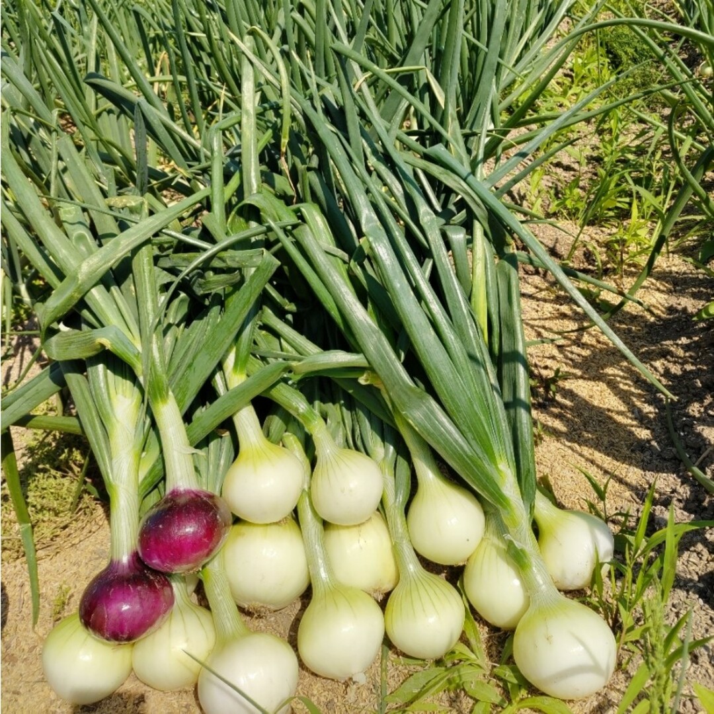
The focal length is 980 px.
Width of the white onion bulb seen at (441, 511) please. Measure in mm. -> Around 72 mm
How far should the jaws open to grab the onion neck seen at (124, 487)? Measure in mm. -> Around 27 mm
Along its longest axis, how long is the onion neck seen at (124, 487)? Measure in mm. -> Around 148 mm
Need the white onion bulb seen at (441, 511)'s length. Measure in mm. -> Around 137 mm
